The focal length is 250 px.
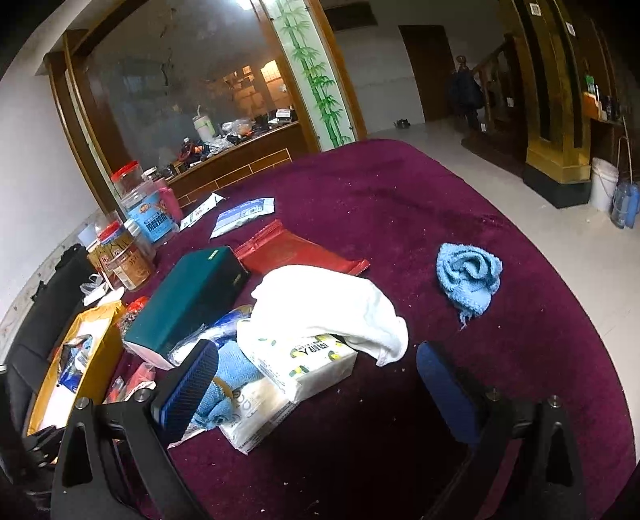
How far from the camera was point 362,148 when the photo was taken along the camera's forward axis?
56.7cm

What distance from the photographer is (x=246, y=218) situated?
1.414 feet

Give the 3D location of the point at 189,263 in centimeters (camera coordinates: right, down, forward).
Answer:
(-15.4, 0.3, 26.4)

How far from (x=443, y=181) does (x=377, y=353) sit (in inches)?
11.61

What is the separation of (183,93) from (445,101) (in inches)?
169.58

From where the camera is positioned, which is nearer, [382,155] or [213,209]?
[382,155]

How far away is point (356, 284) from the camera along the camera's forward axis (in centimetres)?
16.9

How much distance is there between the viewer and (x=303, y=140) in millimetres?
1121

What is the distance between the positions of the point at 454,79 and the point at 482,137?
771mm

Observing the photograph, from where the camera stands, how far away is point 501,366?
0.12 meters

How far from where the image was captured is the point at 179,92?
102.1 centimetres

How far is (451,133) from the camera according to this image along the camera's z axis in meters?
2.96

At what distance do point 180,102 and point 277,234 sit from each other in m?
1.39

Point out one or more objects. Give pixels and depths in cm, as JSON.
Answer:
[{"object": "white towel", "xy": [327, 301], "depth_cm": 15.4}, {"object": "tissue pack", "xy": [307, 361], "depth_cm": 13.6}, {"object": "red flat packet", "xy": [295, 253], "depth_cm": 26.3}, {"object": "blue knitted cloth", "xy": [468, 277], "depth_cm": 15.5}, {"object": "white-blue packet", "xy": [243, 212], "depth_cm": 44.4}]

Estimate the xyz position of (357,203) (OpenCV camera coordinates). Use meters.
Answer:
(0.055, -0.085, 0.362)

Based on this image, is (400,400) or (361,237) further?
(361,237)

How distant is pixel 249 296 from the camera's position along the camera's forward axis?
10.51 inches

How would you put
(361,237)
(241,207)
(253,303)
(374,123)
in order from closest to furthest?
(253,303), (361,237), (241,207), (374,123)
